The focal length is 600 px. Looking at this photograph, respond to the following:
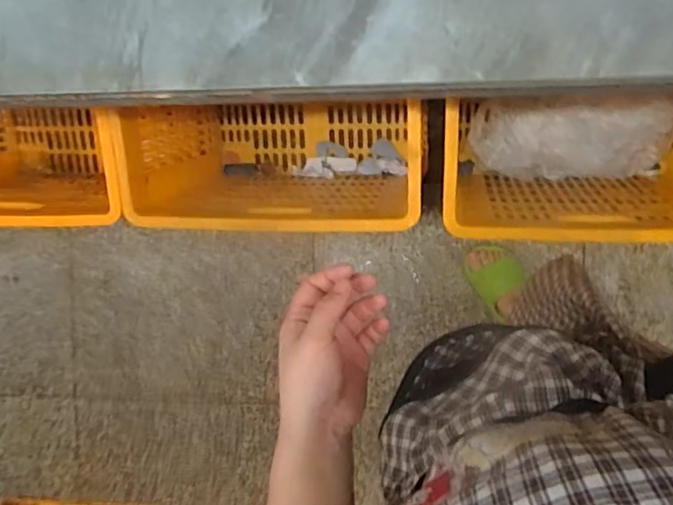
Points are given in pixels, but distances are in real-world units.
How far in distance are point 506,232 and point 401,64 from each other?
1.710 feet

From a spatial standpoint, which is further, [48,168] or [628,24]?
[48,168]

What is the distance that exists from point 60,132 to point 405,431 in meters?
1.260

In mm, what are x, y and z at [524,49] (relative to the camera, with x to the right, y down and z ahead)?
(134, -142, 418)

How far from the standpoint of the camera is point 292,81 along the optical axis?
0.446 metres

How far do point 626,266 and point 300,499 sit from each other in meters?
1.112

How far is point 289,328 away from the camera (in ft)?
1.459

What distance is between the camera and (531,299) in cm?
77.2

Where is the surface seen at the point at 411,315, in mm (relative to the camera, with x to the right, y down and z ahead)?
(182, 151, 1392)

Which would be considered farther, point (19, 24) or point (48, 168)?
point (48, 168)

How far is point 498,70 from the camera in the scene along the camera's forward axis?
42.2 cm

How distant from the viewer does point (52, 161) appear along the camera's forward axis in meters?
1.458

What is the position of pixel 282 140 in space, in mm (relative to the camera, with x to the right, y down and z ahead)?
(-112, -241, 1321)

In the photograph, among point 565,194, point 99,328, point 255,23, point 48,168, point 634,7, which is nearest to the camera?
point 634,7

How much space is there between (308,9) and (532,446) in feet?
1.102

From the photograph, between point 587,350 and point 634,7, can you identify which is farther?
point 587,350

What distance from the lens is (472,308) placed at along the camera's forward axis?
1338mm

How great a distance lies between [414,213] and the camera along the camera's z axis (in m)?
0.892

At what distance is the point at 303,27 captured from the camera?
0.443 m

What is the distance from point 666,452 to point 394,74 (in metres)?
0.305

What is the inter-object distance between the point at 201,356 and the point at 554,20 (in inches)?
50.07

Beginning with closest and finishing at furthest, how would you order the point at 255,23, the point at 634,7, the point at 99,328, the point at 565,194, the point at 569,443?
the point at 569,443
the point at 634,7
the point at 255,23
the point at 565,194
the point at 99,328

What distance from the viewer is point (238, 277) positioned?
1474 millimetres
